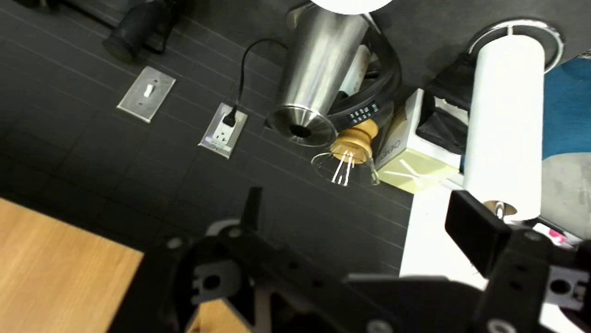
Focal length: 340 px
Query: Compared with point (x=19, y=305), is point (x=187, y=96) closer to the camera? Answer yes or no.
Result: no
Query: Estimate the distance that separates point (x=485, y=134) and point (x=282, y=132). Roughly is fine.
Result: My estimate is 12 inches.
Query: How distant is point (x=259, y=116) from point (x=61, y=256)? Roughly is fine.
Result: Estimated: 21 inches.
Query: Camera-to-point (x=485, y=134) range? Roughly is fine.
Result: Looks like 20 inches.
